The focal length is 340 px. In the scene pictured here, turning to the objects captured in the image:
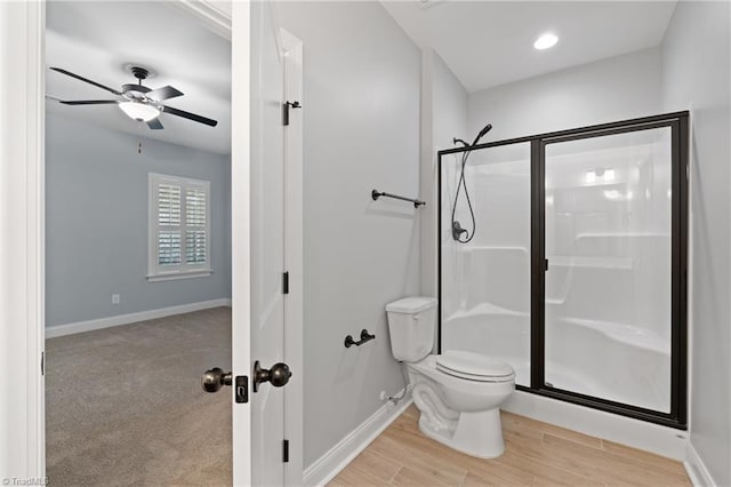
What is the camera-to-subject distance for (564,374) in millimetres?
2340

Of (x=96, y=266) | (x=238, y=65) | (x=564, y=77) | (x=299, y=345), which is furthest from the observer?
(x=96, y=266)

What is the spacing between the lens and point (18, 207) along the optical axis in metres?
0.75

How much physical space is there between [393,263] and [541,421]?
1385 mm

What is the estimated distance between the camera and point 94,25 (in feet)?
7.66

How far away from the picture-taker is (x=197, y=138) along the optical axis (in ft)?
16.3

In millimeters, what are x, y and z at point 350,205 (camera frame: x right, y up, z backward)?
(-82, 204, -1832)

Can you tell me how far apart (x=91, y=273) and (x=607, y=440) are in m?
5.38

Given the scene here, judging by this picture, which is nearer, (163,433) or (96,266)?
(163,433)

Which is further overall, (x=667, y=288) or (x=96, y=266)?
(x=96, y=266)

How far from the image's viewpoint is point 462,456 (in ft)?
6.05

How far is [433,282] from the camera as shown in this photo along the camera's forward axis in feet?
8.34

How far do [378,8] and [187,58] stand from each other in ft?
5.39

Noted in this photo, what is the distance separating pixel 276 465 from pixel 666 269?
2.26m

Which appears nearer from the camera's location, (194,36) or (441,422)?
(441,422)

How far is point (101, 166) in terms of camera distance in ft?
14.1

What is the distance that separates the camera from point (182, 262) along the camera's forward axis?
17.4ft

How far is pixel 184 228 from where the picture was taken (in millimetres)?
5289

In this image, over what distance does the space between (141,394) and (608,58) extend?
453 centimetres

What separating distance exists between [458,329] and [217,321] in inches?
140

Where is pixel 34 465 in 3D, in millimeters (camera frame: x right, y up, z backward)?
(-752, -505, -781)

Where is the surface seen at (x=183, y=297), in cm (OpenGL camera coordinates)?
(-283, -84, -534)

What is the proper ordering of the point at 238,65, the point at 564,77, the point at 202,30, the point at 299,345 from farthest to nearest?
the point at 564,77 → the point at 202,30 → the point at 299,345 → the point at 238,65
